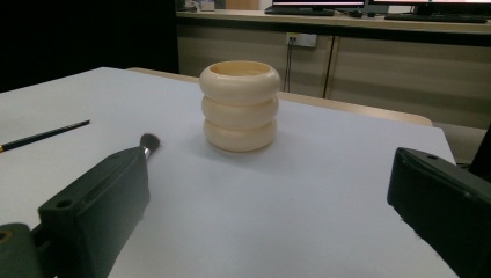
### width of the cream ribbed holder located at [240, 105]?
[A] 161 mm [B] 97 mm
B

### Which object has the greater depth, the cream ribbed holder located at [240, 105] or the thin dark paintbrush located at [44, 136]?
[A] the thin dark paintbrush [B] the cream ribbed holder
A

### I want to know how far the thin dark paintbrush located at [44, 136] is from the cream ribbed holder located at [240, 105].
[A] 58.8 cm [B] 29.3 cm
B

